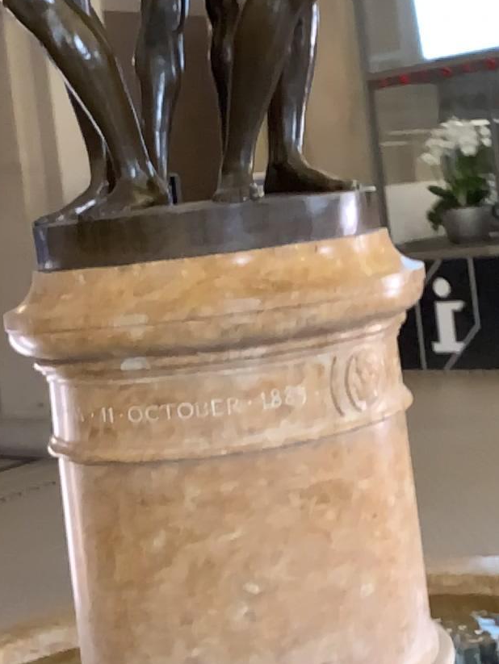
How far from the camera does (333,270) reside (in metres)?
1.48

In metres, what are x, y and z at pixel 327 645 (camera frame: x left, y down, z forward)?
(-0.09, 0.36, 1.53)

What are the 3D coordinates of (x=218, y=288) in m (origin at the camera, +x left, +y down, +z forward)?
(0.03, -0.05, 1.44)

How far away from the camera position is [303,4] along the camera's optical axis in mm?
1525

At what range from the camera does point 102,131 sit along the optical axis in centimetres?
160

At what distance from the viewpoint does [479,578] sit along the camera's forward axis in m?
2.50

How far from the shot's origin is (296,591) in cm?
151

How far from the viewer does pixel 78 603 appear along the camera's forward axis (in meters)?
1.61

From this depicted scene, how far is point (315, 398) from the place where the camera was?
1.51 m

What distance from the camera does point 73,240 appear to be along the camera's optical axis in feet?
5.10

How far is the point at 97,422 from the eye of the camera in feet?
5.04

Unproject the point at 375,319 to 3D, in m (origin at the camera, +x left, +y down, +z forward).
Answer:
(-0.15, -0.02, 1.53)
